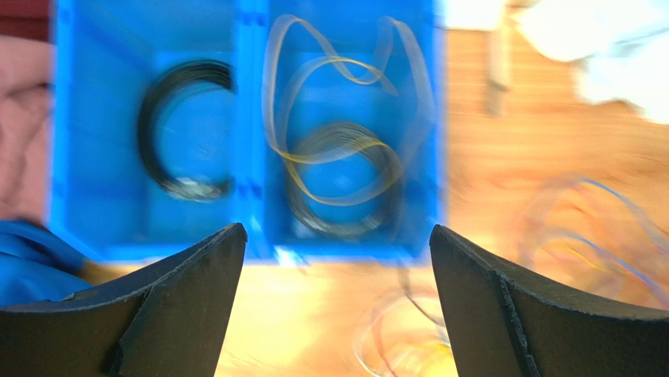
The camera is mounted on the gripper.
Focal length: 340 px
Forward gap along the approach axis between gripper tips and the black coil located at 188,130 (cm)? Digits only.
20
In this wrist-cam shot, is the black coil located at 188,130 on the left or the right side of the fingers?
left
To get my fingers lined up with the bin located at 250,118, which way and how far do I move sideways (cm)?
7 to the left
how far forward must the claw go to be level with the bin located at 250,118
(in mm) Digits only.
129
